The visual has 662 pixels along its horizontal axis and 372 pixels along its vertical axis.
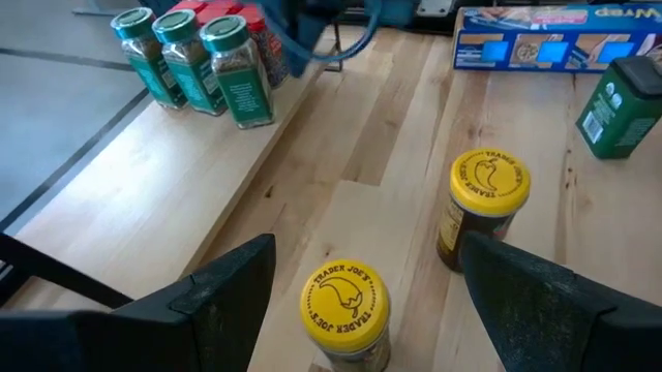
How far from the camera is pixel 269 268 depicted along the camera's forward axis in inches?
3.93

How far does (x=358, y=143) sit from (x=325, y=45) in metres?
0.166

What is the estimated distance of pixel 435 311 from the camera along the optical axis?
0.272 metres

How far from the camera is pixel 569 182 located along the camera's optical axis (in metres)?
0.330

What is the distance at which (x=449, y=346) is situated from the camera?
25.5cm

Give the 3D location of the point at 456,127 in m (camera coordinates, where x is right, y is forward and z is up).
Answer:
(0.147, 0.399, 0.074)

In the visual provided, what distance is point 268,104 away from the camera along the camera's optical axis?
0.365m

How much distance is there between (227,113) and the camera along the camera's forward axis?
403 mm

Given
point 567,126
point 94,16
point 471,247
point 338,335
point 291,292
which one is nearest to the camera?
point 471,247

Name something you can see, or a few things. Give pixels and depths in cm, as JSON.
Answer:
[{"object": "round yellow-lidded jar", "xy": [344, 309], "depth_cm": 17.3}]

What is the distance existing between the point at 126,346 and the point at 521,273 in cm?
7.6

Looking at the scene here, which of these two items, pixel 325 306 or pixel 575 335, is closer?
pixel 575 335

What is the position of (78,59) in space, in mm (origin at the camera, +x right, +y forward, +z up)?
(-2107, 2741, 1077)

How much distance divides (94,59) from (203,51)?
10.177 ft

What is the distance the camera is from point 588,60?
16.38 inches

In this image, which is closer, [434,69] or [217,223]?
[217,223]

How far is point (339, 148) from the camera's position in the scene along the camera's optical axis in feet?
1.328

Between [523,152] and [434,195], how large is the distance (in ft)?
0.378
